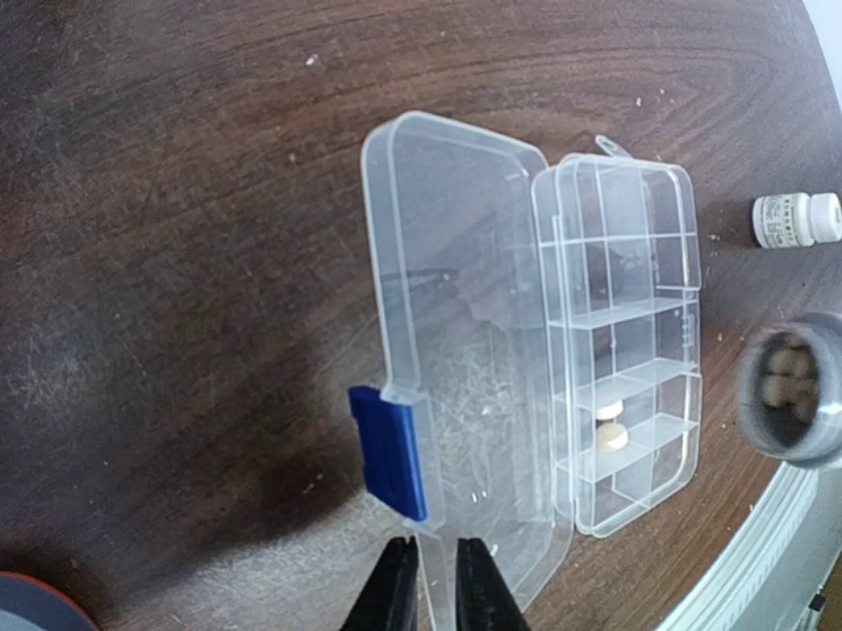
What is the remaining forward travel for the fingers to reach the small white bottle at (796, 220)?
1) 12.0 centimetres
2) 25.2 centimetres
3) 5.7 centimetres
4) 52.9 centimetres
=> 1
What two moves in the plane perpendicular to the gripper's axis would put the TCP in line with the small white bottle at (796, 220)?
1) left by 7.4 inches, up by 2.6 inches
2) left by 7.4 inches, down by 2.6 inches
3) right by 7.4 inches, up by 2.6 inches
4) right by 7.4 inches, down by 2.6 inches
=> 3
